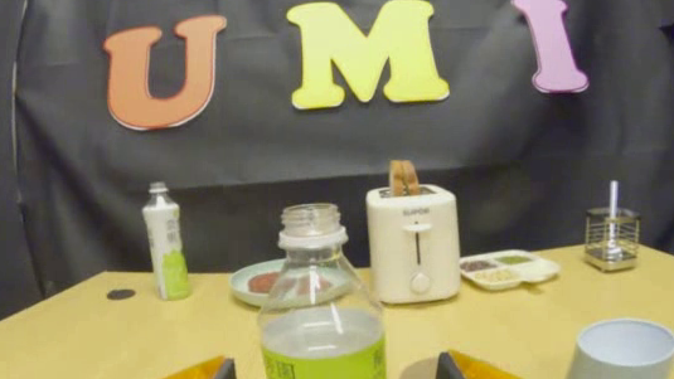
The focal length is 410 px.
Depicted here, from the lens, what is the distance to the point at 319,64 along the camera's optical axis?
854mm

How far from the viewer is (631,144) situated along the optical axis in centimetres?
82.1

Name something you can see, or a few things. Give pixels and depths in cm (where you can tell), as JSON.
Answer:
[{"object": "straw", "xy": [614, 199], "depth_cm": 59.0}, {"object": "snack tray", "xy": [508, 267], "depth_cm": 59.5}, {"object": "white cup", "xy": [622, 368], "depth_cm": 16.3}, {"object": "white toaster", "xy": [412, 242], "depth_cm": 50.5}, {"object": "plate", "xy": [260, 282]}, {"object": "wooden table", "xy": [27, 378], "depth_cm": 28.2}]

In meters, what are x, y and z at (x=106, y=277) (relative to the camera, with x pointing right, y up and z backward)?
(-0.475, -0.205, -0.720)

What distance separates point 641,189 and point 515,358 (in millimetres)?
795

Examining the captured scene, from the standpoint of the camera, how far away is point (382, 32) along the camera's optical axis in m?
0.854

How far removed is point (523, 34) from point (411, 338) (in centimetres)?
83.0

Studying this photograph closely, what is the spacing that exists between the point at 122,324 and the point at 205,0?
0.837 metres

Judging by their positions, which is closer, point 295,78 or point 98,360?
point 98,360

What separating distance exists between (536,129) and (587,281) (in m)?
0.459

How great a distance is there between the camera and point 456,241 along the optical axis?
0.518 metres

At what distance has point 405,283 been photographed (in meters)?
0.509

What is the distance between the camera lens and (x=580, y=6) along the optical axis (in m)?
0.832

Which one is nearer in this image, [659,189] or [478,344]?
[478,344]

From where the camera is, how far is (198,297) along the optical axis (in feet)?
2.004

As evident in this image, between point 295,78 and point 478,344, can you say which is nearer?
point 478,344

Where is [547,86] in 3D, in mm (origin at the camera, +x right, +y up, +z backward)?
(490, 280, -830)

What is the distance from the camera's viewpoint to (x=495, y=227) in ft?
2.732
